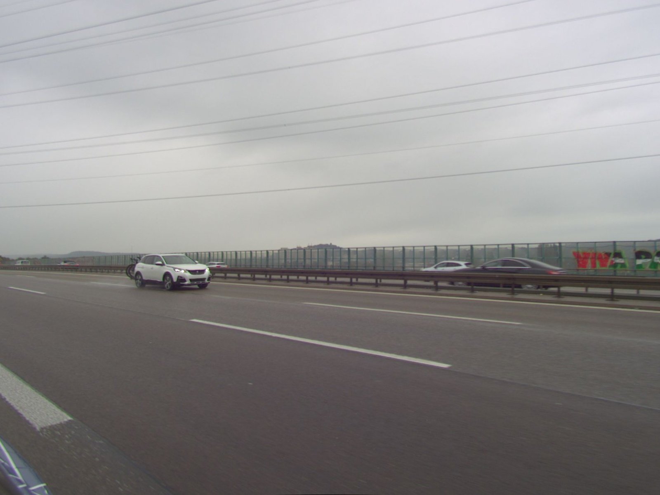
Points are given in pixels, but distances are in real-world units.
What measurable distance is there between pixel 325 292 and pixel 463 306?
236 inches

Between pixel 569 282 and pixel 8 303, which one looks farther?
pixel 8 303

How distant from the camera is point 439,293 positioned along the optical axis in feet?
45.5

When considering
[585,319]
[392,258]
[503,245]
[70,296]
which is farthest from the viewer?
[392,258]

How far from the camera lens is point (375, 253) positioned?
41.2 m

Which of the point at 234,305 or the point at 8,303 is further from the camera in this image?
the point at 8,303

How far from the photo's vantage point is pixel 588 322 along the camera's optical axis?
7818 millimetres

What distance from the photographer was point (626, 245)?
27.6 m

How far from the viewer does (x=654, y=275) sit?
12332 mm

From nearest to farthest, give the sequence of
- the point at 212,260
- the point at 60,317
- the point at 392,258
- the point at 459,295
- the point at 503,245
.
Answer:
the point at 60,317
the point at 459,295
the point at 503,245
the point at 392,258
the point at 212,260

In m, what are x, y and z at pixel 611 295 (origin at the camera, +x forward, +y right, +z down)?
(11.78, 8.05, 1.32)

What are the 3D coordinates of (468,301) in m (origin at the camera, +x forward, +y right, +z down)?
(11.59, 3.91, 1.47)

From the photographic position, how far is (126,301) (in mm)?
13475

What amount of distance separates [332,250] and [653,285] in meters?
35.2

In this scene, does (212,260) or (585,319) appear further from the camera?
(212,260)

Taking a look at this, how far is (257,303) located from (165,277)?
9.31 metres

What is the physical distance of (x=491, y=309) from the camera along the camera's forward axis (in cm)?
969

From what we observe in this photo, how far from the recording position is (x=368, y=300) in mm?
12285

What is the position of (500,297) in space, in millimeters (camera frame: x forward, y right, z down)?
(12309, 5124, 1459)

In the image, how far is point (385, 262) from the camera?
40.4 metres

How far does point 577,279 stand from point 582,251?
20643 millimetres

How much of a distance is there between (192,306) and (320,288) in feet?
21.6

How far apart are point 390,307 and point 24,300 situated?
12411 millimetres
